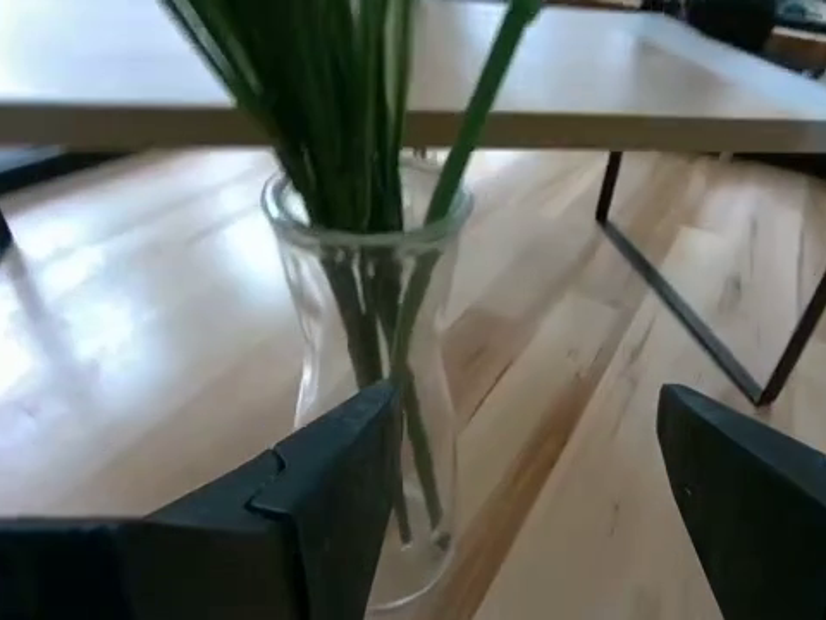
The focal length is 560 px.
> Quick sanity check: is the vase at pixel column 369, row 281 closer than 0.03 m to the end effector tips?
no
